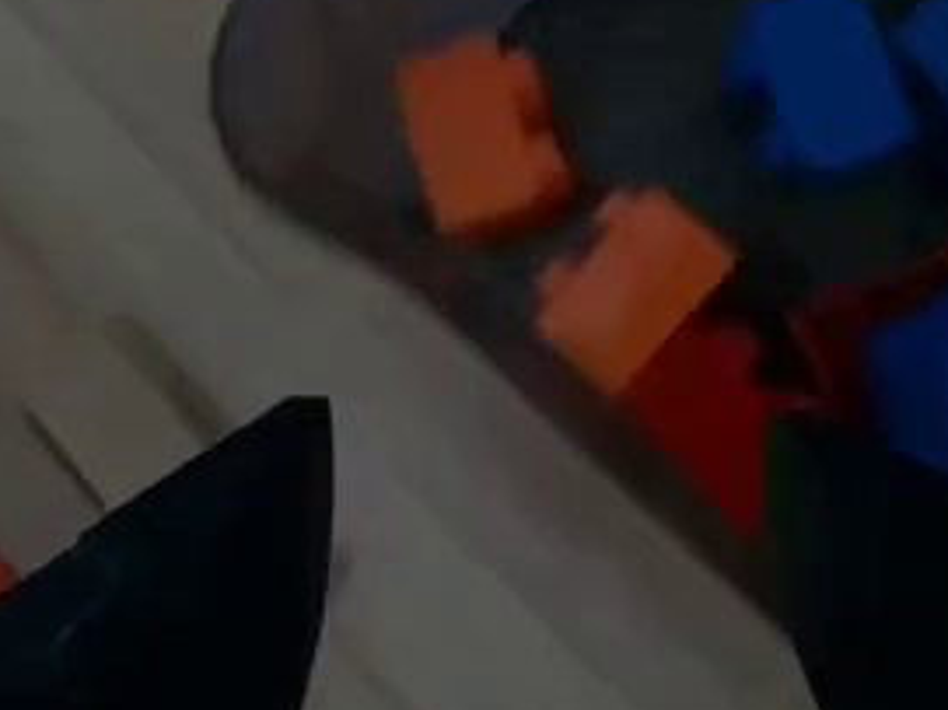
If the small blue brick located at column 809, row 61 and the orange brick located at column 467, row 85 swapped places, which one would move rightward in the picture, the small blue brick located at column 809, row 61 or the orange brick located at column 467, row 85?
the orange brick
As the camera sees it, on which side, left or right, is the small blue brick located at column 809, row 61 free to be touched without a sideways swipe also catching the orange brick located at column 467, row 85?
right
